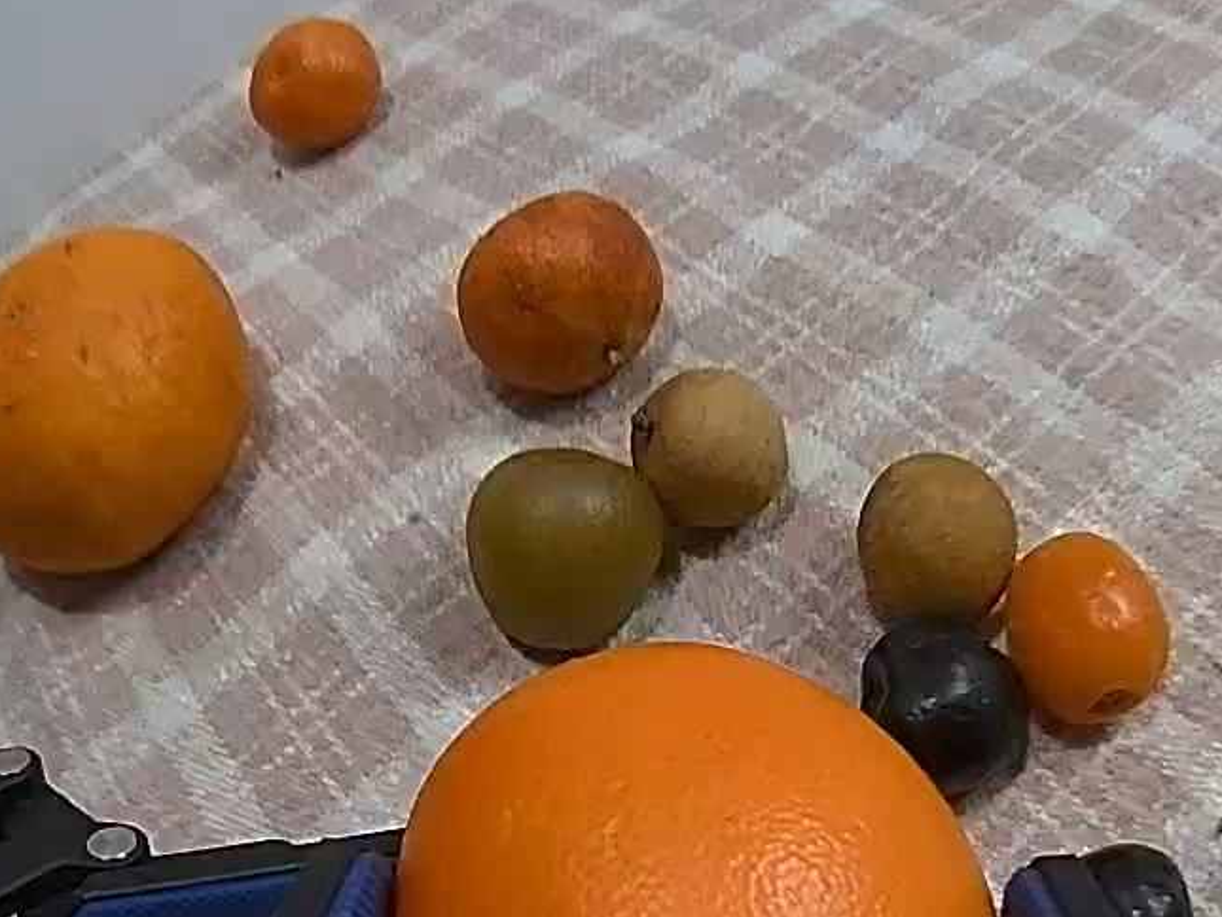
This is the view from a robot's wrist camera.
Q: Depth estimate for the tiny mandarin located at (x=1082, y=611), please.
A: The depth of the tiny mandarin located at (x=1082, y=611) is 161 millimetres.
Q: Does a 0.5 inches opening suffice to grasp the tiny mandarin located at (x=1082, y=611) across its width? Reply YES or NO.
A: NO
